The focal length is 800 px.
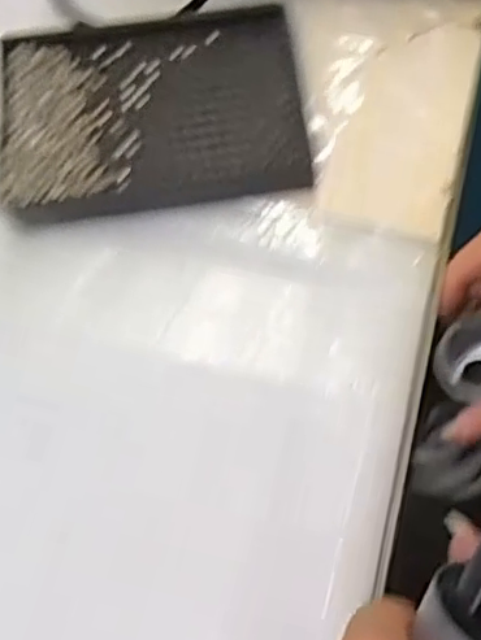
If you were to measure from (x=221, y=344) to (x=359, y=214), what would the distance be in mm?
87

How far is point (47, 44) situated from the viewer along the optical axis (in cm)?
37.7

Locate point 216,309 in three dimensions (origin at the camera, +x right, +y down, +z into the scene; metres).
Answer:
(-0.010, -0.005, 0.356)

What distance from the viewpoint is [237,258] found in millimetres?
361

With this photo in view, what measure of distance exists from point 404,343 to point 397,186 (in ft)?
0.247

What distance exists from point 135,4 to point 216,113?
8.5cm

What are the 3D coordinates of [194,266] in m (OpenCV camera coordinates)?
(-0.021, -0.024, 0.361)

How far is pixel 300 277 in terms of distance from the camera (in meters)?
0.358

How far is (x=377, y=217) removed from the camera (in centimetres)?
36.2

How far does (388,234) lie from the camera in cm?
35.9

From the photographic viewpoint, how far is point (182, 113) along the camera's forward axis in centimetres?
36.7

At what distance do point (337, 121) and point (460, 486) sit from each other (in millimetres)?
178

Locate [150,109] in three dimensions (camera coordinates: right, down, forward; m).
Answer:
(-0.042, -0.098, 0.370)

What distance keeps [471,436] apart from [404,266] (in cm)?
8.2

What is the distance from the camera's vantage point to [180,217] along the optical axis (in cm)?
36.5

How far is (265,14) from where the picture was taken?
37.1 centimetres

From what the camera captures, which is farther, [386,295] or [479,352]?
[479,352]

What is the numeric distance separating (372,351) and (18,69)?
207mm

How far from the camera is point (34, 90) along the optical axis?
368 mm

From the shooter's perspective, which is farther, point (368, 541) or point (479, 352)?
point (479, 352)

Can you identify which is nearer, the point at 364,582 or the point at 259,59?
the point at 364,582
